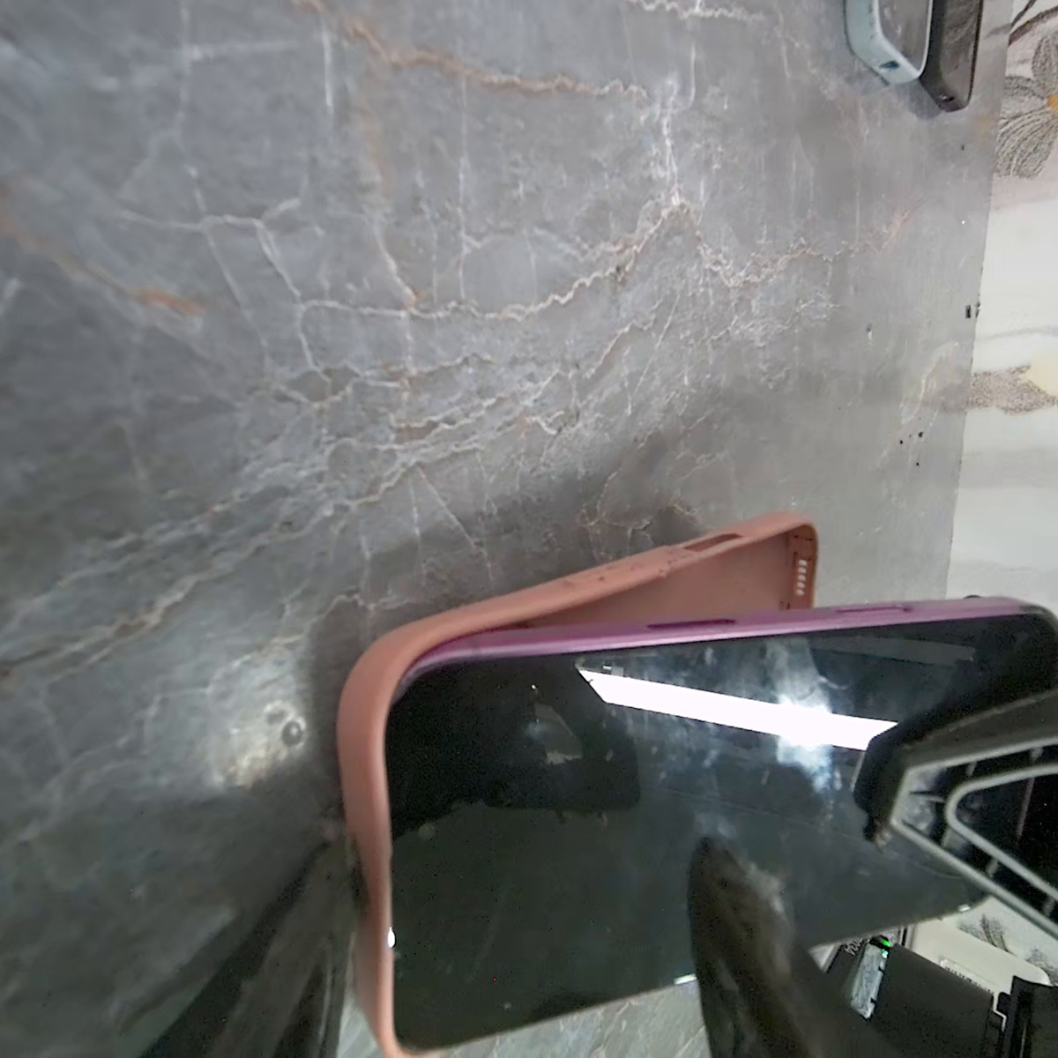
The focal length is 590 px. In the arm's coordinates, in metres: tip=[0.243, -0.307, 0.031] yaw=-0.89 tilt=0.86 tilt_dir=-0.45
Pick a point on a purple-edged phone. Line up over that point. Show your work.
Purple-edged phone: pixel (611, 825)
Where the gripper would land: (495, 853)
Offset right in the picture ~ 0.019 m
Offset up in the picture ~ 0.000 m
Picture right, in the arm's axes = (cos(yaw), sin(yaw)) = (cos(-0.89), sin(-0.89)) = (0.629, -0.777)
Picture up, in the arm's axes = (-sin(yaw), cos(yaw)) = (0.777, 0.629)
Move = offset right * picture right + offset up * picture up = 0.019 * (0.629, -0.777) + 0.000 * (0.777, 0.629) = (0.012, -0.015) m
Goal = tip + move = (0.243, -0.307) + (0.012, -0.015) = (0.255, -0.322) m
Length of the move = sqrt(0.012**2 + (-0.015)**2) = 0.019 m
Lined up already (within 0.02 m)? 0.019 < 0.02, so yes
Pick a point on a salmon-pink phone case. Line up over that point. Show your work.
Salmon-pink phone case: pixel (584, 596)
Where the gripper would land: (495, 853)
Offset right in the picture ~ 0.031 m
Offset up in the picture ~ 0.034 m
Picture right, in the arm's axes = (cos(yaw), sin(yaw)) = (cos(-0.89), sin(-0.89)) = (0.629, -0.777)
Picture up, in the arm's axes = (-sin(yaw), cos(yaw)) = (0.777, 0.629)
Move = offset right * picture right + offset up * picture up = 0.031 * (0.629, -0.777) + 0.034 * (0.777, 0.629) = (0.046, -0.003) m
Goal = tip + move = (0.243, -0.307) + (0.046, -0.003) = (0.289, -0.310) m
Length of the move = sqrt(0.046**2 + (-0.003)**2) = 0.046 m
Lined up already (within 0.02 m)? 0.046 >= 0.02, so no
